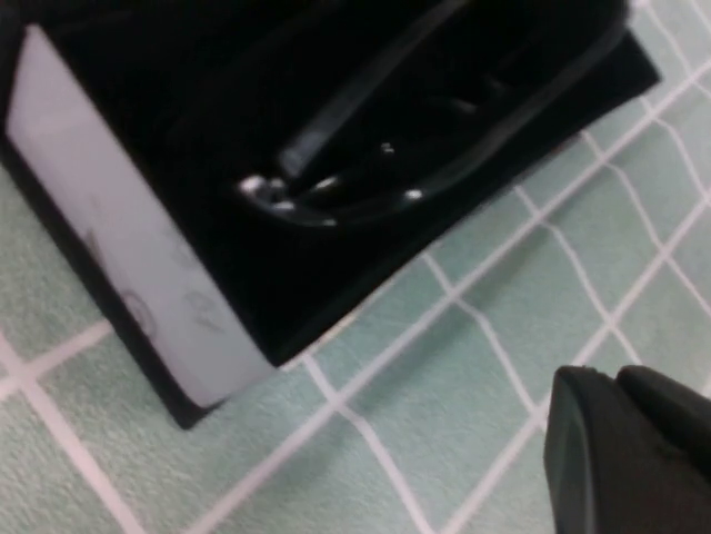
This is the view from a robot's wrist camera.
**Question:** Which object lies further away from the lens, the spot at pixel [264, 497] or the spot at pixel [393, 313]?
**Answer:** The spot at pixel [393, 313] lies farther out.

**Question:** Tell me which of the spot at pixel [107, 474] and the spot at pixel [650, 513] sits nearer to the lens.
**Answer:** The spot at pixel [650, 513] is in front.

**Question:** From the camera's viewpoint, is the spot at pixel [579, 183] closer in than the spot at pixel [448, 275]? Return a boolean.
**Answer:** false

